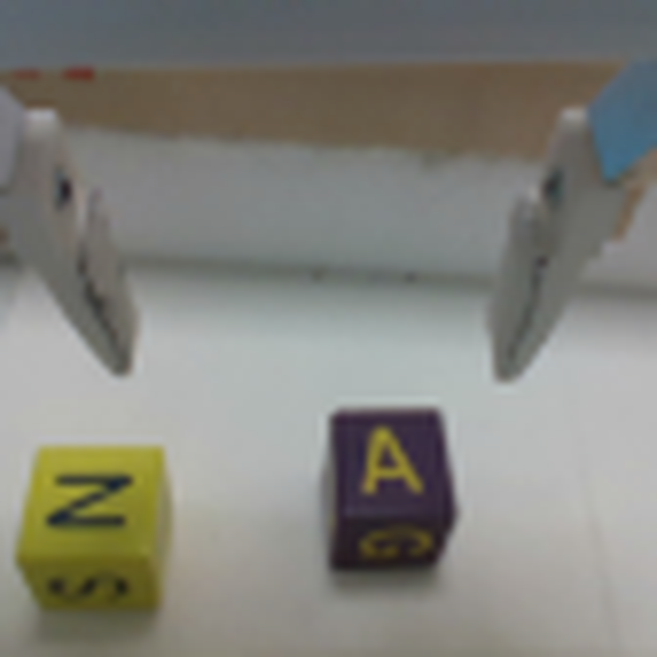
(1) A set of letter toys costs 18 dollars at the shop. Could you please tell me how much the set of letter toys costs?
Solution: 18 dollars
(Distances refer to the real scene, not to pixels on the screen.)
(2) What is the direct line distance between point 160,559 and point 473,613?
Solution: Going straight from point 160,559 to point 473,613 covers 0.098 metres.
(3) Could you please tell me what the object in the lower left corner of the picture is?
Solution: It is a yellow cube-shaped block with dark letters on it.
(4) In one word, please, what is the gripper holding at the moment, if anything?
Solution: Nothing
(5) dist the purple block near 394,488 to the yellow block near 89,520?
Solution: The distance separating the purple block near 394,488 and the yellow block near 89,520 is roughly 0.085 metres.
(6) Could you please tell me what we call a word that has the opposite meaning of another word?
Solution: A word with the opposite meaning is called an antonym.
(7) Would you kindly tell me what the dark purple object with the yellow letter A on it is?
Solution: It is a purple letter block.
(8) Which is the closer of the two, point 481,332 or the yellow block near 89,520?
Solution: Of point 481,332 and the yellow block near 89,520, the shallower in depth is the yellow block near 89,520.
